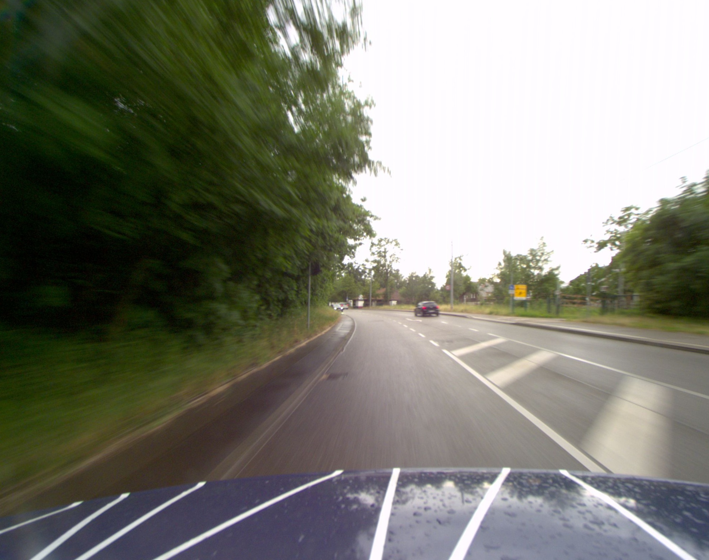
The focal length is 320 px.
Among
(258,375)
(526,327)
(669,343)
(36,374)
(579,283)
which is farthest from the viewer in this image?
(579,283)

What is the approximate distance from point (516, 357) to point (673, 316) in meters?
11.9

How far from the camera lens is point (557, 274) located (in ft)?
96.7

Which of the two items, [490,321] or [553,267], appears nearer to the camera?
[490,321]

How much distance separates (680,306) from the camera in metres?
12.3

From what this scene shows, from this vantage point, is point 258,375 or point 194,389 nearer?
point 194,389

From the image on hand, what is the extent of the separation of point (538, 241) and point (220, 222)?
31.2 m

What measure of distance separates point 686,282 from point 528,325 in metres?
6.61

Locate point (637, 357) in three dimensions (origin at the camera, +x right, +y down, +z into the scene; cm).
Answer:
(734, 198, 739)

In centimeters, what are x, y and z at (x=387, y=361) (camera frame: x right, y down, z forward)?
(97, 232, 903)

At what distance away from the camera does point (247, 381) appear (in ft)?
21.8

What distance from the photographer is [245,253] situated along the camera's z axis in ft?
27.2

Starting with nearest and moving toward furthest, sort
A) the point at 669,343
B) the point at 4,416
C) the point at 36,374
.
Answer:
the point at 4,416 < the point at 36,374 < the point at 669,343

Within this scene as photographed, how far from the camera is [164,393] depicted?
14.7 feet

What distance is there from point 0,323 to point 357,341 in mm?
10269

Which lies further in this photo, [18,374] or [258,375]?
[258,375]

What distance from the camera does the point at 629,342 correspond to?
9027mm

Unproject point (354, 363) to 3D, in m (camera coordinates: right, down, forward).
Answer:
(0.06, 2.33, 8.99)

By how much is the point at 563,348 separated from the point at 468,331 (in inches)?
251

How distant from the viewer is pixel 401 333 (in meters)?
16.4

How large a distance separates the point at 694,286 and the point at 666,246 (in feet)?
7.27

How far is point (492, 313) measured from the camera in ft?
92.1

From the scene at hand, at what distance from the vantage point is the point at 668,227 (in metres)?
13.3
